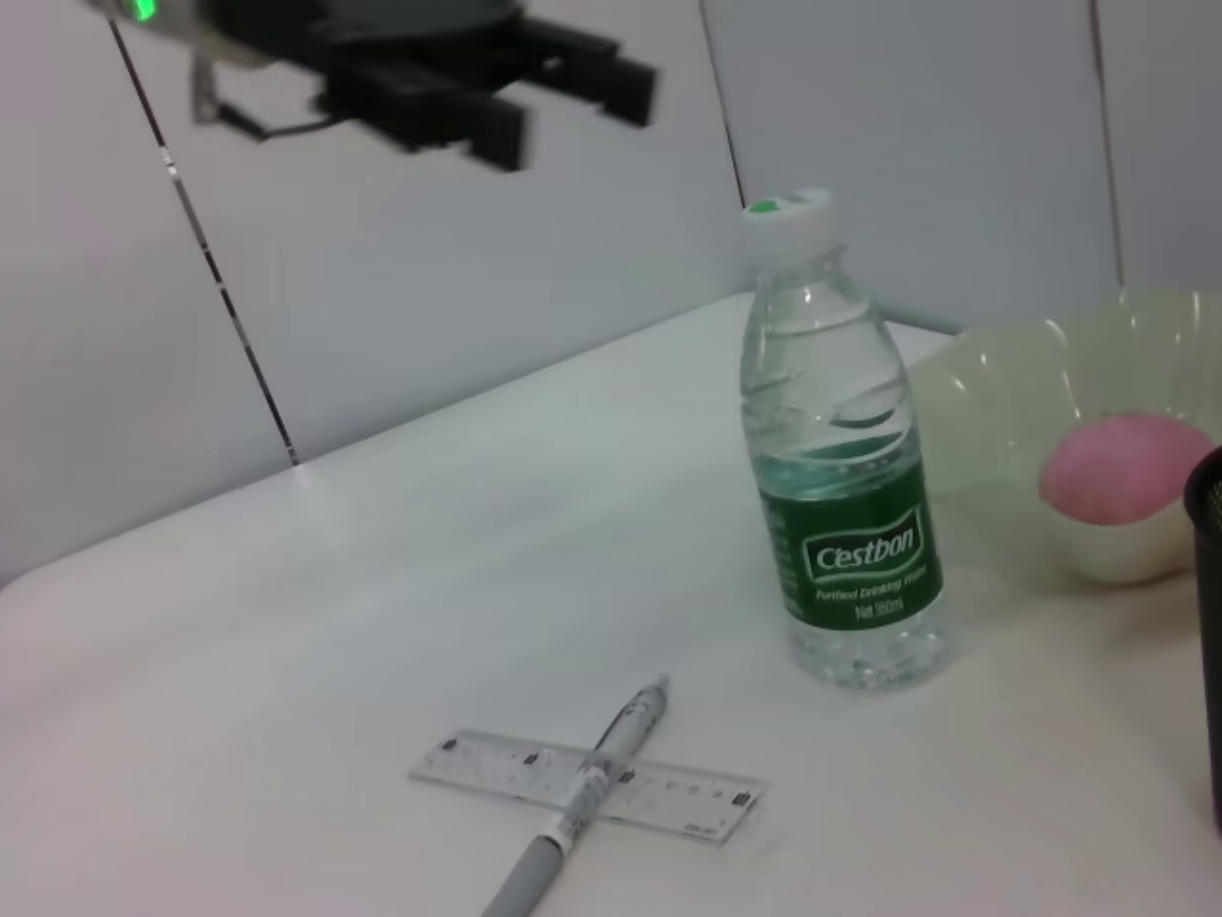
**Question:** Longest visible extent of the bottle @ (829, 421)?
a: 176 mm
b: 306 mm
**Answer:** a

**Question:** Measured side to side, is the bottle @ (829, 421) larger than 100 mm?
a: No
b: Yes
**Answer:** a

